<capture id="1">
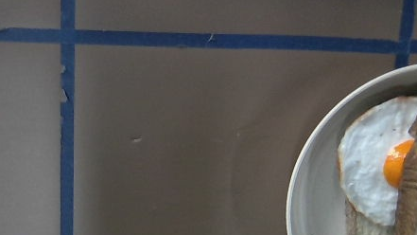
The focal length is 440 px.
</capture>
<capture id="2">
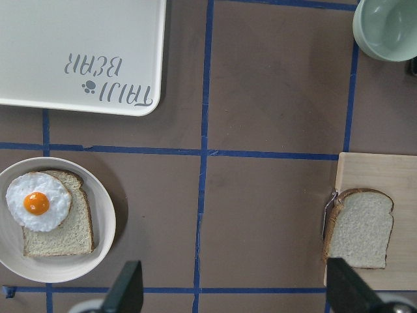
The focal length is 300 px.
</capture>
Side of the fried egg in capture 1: right.
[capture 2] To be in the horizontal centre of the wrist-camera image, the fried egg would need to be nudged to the right.
